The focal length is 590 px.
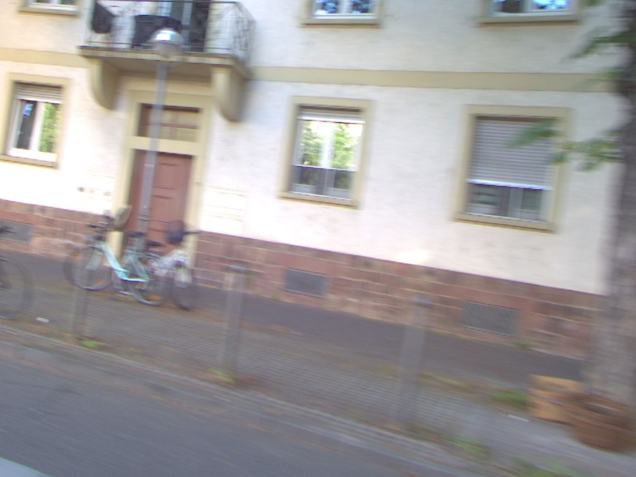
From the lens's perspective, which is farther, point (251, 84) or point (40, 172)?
point (40, 172)

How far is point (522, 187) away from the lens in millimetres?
9433

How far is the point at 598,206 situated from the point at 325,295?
431 cm

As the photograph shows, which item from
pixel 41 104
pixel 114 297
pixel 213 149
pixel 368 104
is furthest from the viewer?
pixel 41 104

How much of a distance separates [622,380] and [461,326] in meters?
3.88

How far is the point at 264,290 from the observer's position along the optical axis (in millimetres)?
10465

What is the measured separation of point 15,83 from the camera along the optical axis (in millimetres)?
11566

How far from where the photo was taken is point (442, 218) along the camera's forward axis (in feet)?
31.7

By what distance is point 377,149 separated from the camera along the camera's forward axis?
10043 millimetres

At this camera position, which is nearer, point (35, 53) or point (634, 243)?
point (634, 243)

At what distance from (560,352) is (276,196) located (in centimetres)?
505

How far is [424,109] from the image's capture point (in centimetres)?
978

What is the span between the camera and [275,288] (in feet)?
34.2

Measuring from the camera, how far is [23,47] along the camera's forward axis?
11524mm

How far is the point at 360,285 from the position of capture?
393 inches

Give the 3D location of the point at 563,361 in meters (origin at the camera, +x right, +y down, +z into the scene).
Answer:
(3.36, 1.63, 8.65)

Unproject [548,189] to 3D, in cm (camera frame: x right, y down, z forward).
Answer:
(345, -72, 929)

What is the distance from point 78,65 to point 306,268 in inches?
243

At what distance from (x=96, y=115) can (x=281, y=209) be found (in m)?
4.30

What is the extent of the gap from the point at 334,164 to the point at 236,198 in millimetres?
1905

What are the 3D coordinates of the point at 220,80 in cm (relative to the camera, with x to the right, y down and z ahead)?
(-170, -266, 1005)

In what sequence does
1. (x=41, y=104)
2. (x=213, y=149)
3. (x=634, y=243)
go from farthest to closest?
(x=41, y=104) → (x=213, y=149) → (x=634, y=243)

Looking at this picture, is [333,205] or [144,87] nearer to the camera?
[333,205]
